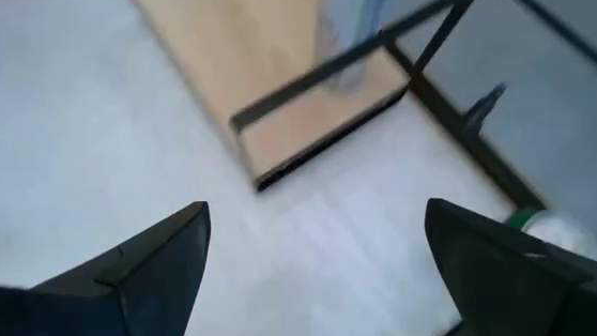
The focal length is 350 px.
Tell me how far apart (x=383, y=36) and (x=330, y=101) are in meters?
0.138

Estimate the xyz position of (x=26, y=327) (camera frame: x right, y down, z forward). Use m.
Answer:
(-0.032, 0.019, 0.039)

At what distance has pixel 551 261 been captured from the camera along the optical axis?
0.070m

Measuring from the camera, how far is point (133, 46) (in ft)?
1.448

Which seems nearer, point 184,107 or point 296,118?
point 296,118

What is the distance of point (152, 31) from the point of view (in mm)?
449

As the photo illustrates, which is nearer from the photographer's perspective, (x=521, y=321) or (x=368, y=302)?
(x=521, y=321)

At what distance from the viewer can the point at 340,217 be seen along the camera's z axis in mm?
375

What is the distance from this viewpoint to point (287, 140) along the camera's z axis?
1.152 feet

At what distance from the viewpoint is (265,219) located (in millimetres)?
374

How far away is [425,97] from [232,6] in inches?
9.93

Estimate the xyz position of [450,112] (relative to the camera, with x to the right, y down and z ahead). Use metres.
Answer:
(0.174, -0.063, 0.399)

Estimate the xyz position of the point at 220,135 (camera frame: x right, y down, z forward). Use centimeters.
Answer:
(-9.1, -3.9, 40.4)

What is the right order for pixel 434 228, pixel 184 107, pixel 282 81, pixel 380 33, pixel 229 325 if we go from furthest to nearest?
pixel 184 107, pixel 282 81, pixel 229 325, pixel 380 33, pixel 434 228

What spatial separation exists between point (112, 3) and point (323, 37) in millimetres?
341

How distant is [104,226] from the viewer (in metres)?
0.371

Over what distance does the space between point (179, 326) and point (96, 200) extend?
1.168 feet

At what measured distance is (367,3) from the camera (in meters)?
0.244

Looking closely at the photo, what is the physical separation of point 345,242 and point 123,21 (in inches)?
16.03

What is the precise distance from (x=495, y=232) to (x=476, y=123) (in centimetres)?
34.3

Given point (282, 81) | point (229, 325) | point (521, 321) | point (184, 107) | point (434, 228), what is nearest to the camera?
point (521, 321)

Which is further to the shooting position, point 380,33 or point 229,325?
point 229,325

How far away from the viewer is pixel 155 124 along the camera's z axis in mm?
407
